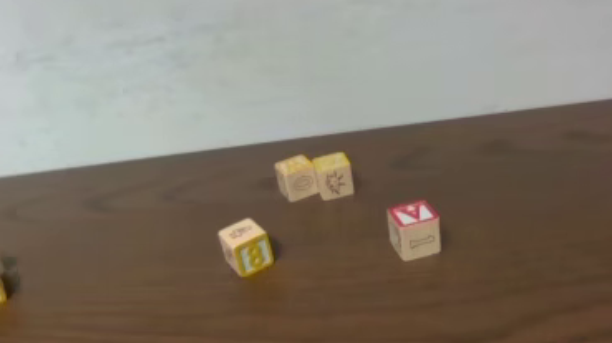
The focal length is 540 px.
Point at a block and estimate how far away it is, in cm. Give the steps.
Pixel: (242, 237)
Edge pixels: (236, 224), (256, 270)
Size in the image = sqrt((256 - 236)^2 + (270 - 224)^2) = 50 px
Physical size ≈ 3.9 cm
Depth = focal length * physical size / size in the image = 540 * 3.9 / 50 = 42.1 cm
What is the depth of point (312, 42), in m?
0.552
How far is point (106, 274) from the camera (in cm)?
46.0
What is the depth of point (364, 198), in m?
0.485
